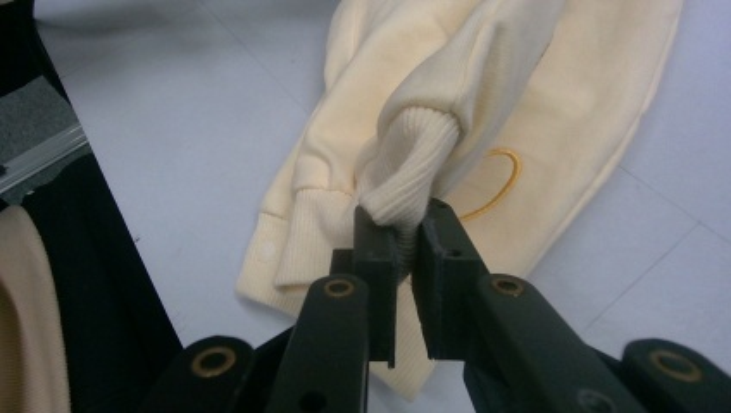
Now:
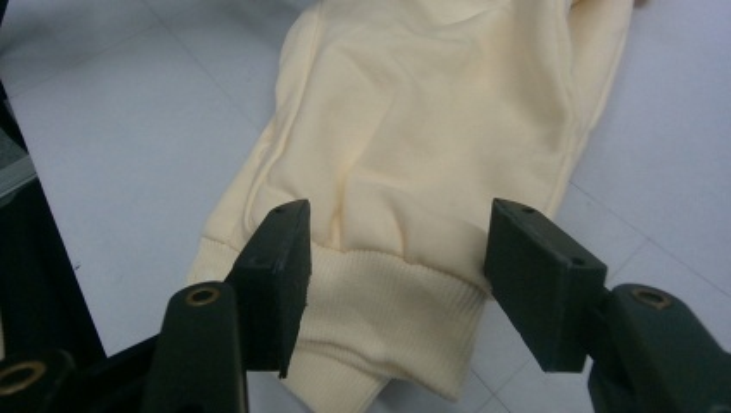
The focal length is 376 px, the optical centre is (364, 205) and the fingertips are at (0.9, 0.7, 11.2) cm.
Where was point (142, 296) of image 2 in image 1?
[201, 268]
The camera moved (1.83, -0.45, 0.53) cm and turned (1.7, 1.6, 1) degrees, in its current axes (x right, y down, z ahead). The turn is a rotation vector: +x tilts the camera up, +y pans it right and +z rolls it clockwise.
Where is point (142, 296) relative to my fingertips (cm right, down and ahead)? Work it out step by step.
In image 1: (201, 268)
Lens distortion: small
With the camera's turn undone = (201, 268) rotated by (-1.7, -1.6, -1) degrees = (189, 283)
Disparity in x = 189 - 142 = 47 px
Pixels from centre = 189 - 364 = -175 px
Depth = (focal length * move right - pixels from centre * move ahead) / disparity = (376 * 1.83 - (-175) * 0.53) / 47 = (688.08 - (-92.75)) / 47 = 780.83 / 47 = 16.6 cm
Right of the camera = (x - centre x) * depth / focal length = (142 - 364) * 16.6 / 376 = -9.8 cm
Down from the camera = (y - centre y) * depth / focal length = (296 - 205) * 16.6 / 376 = 4.0 cm
Offset = (right, down, depth) - fingertips = (-9.8, 4.0, 16.6) - (0.9, 0.7, 11.2) = (-10.7, 3.3, 5.4) cm
If I closed now, would that point be between the fingertips? no
